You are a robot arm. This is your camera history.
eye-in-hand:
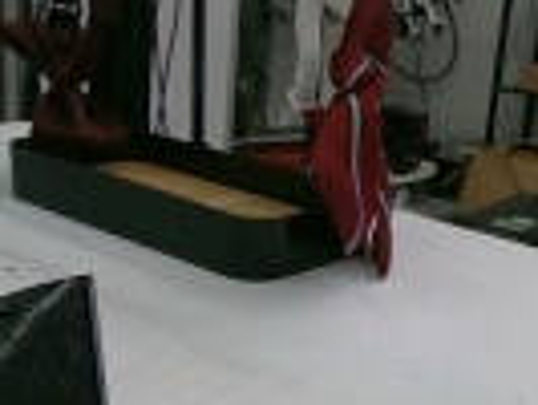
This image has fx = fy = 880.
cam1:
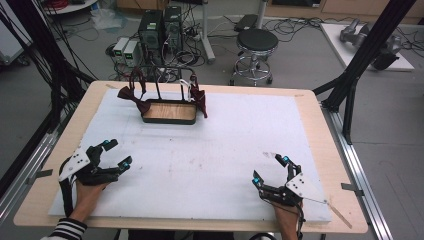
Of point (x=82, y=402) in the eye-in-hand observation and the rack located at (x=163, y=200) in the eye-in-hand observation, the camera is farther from the rack located at (x=163, y=200) in the eye-in-hand observation.
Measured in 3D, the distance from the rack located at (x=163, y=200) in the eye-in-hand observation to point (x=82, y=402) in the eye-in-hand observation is 1.1 ft.
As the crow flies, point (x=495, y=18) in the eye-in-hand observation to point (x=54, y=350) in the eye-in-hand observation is 11.5 ft.
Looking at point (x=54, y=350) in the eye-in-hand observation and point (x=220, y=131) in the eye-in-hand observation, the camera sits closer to point (x=54, y=350) in the eye-in-hand observation.
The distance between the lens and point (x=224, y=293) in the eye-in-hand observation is 1.3 ft.
